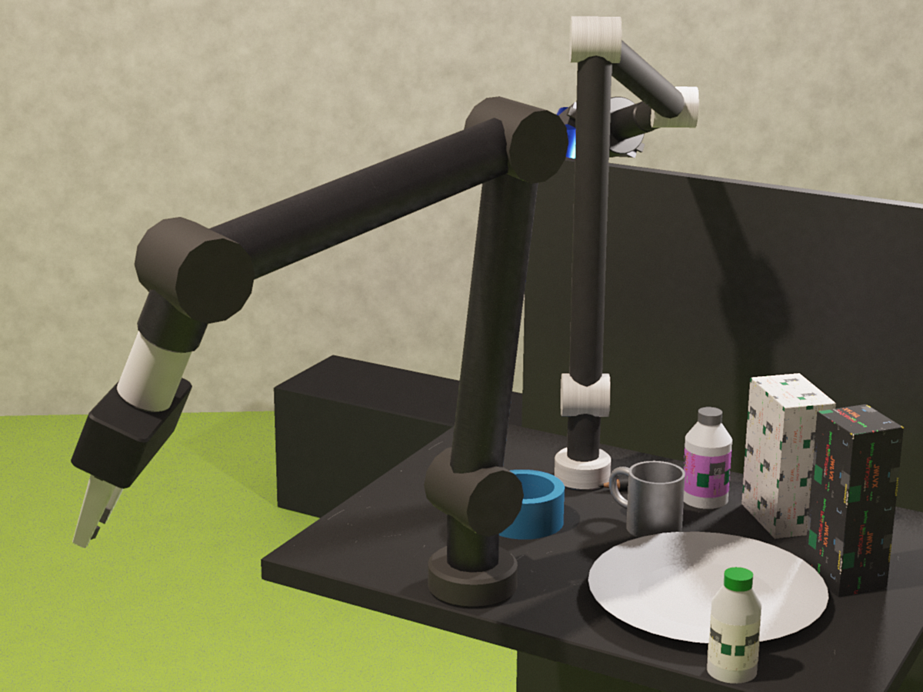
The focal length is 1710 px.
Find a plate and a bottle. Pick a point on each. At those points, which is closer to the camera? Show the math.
Plate: pixel (691, 573), depth ≈ 198.6 cm
Bottle: pixel (734, 628), depth ≈ 174.5 cm
Comparison: 174.5 < 198.6
Closer: bottle
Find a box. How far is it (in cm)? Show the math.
Location: (853, 498)
Opposite edges: (845, 595), (861, 405)
Apparent size = sqrt((861 - 845)^2 + (595 - 405)^2) = 191 px
Physical size ≈ 21.7 cm
Depth = focal length * physical size / apparent size = 1710 * 21.7 / 191 = 194.3 cm
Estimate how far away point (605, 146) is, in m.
2.106
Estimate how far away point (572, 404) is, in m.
2.177
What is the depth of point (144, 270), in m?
1.529
